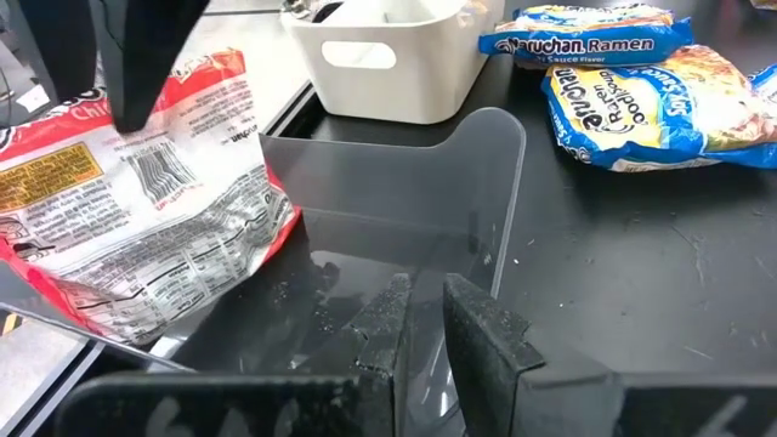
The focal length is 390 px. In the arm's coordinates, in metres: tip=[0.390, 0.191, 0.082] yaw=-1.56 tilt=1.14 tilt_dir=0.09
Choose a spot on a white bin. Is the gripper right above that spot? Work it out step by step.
White bin: at (395, 60)
Spot straight below the gripper: (453, 402)
Gap right in the image: about -0.012 m
Gap up in the image: about 0.205 m
Image right, in the arm's axes = (cos(yaw), sin(yaw)) = (cos(-1.56), sin(-1.56)) = (0.011, -1.000)
Image up, in the arm's axes = (-sin(yaw), cos(yaw)) = (1.000, 0.011)
Move = gap right * image right + gap up * image up = -0.012 * (0.011, -1.000) + 0.205 * (1.000, 0.011) = (0.205, 0.014) m
New position = tip + move = (0.390, 0.191) + (0.205, 0.014) = (0.595, 0.205) m
Distance to move = sqrt(0.205^2 + 0.014^2) = 0.205 m
Lined up (within 0.02 m)? 0.205 >= 0.02, so no
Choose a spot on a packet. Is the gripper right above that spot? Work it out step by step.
Packet: at (619, 35)
Spot straight below the gripper: (453, 402)
Gap right in the image: about 0.136 m
Gap up in the image: about 0.203 m
Image right, in the arm's axes = (cos(yaw), sin(yaw)) = (cos(-1.56), sin(-1.56)) = (0.011, -1.000)
Image up, in the arm's axes = (-sin(yaw), cos(yaw)) = (1.000, 0.011)
Move = gap right * image right + gap up * image up = 0.136 * (0.011, -1.000) + 0.203 * (1.000, 0.011) = (0.204, -0.134) m
New position = tip + move = (0.390, 0.191) + (0.204, -0.134) = (0.594, 0.057) m
Distance to move = sqrt(0.204^2 + (-0.134)^2) = 0.244 m
Lined up (within 0.02 m)? 0.244 >= 0.02, so no
